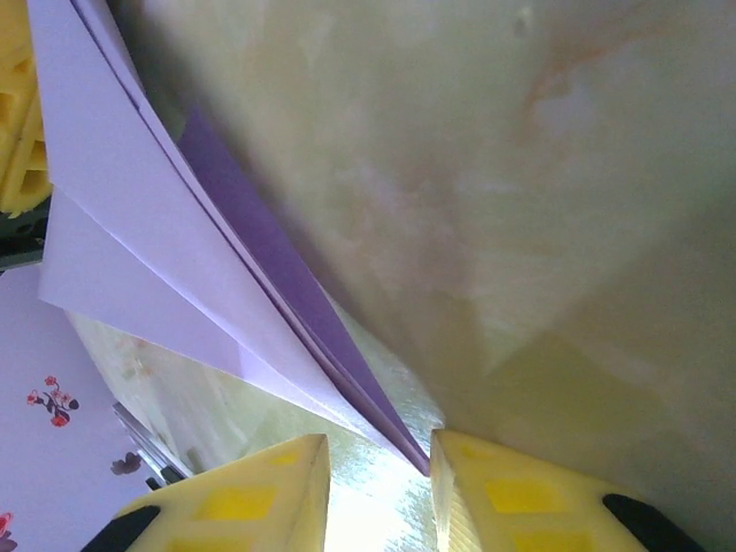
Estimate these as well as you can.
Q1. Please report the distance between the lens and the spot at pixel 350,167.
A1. about 7.5 cm

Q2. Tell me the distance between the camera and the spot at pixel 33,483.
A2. about 57.3 cm

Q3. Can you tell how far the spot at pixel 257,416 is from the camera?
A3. about 17.4 cm

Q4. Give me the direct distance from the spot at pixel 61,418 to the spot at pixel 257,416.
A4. about 57.2 cm

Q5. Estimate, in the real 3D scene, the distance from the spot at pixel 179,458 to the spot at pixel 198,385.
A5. about 21.1 cm

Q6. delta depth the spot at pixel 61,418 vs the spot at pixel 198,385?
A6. about 37.1 cm

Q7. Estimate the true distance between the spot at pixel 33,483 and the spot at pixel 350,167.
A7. about 71.9 cm

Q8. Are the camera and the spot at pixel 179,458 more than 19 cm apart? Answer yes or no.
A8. yes

